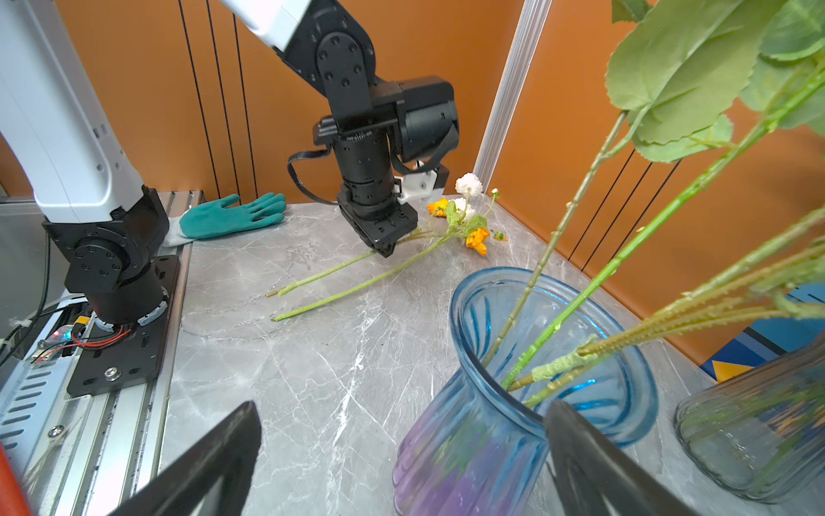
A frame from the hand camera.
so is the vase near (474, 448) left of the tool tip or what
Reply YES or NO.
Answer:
NO
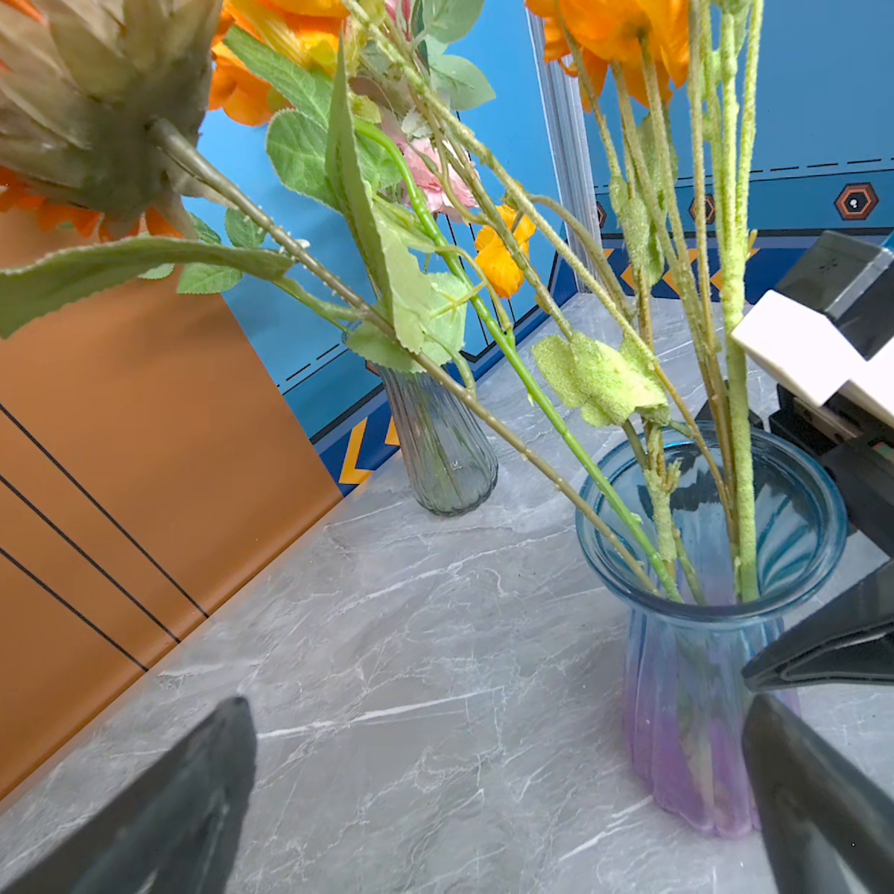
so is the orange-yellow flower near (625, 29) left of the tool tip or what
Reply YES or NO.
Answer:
NO
